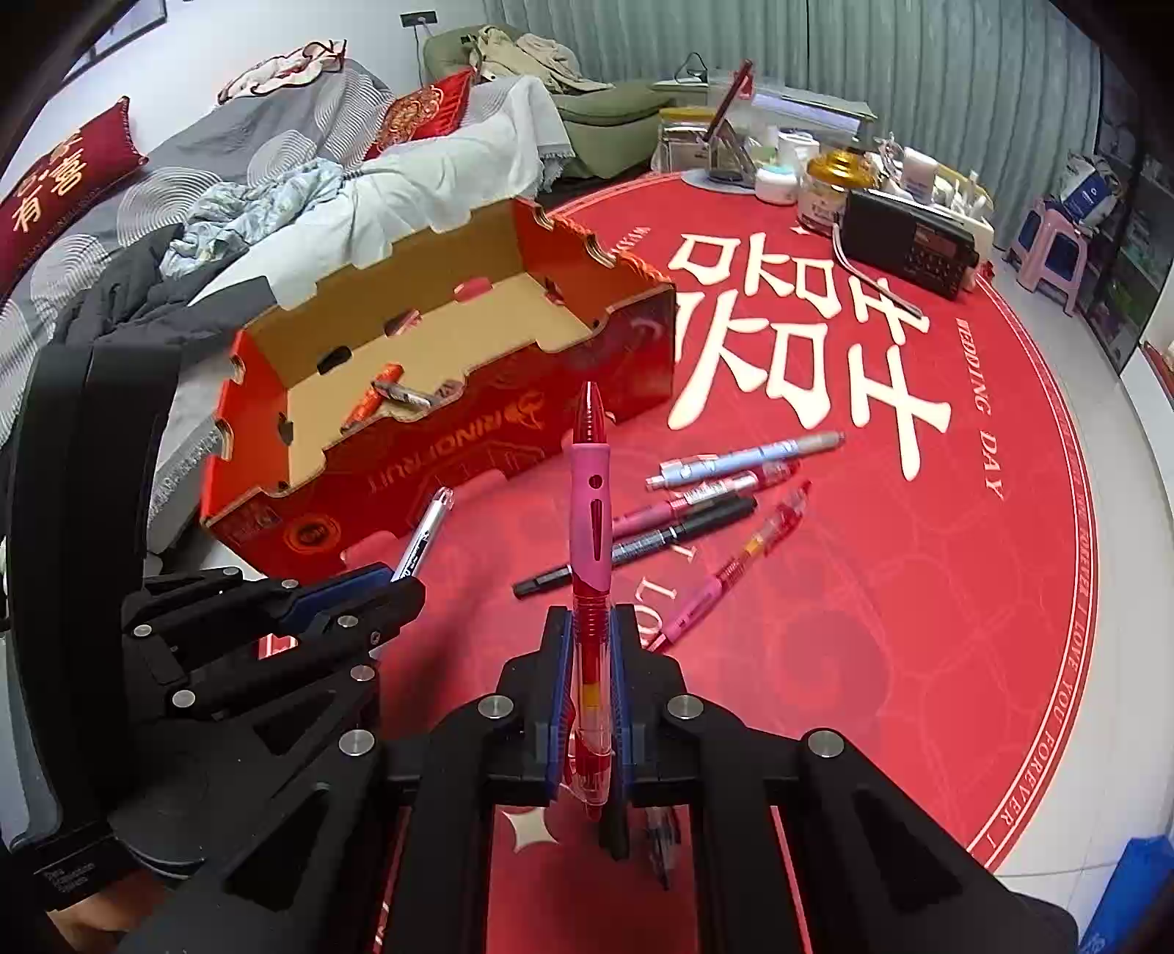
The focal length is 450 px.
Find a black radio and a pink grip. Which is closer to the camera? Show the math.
Black radio: at (890, 233), depth ≈ 35.3 cm
Pink grip: at (588, 459), depth ≈ 11.8 cm
Depths: 11.8 < 35.3
Closer to the camera: pink grip
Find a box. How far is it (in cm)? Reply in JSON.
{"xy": [527, 312], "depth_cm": 38.0}
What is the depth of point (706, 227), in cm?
46.3
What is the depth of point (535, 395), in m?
0.238
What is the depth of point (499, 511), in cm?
26.7
